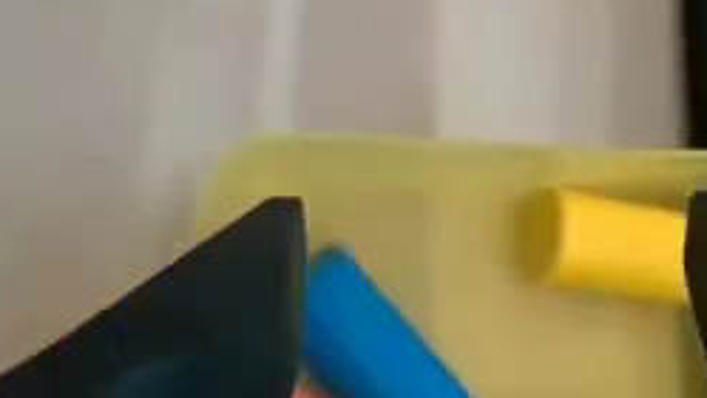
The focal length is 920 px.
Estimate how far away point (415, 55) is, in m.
0.31
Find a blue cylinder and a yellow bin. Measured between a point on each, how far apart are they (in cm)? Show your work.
Blue cylinder: at (384, 376), depth ≈ 25.0 cm
Yellow bin: at (580, 368), depth ≈ 30.8 cm
Difference in the image plane ≈ 6.6 cm
Depth difference = 30.8 − 25.0 = 5.8 cm
Distance = √(difference in the image plane² + depth difference²) = √(6.6² + 5.8²) = 8.8 cm
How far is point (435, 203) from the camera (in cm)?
30.3
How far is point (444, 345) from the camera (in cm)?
29.5
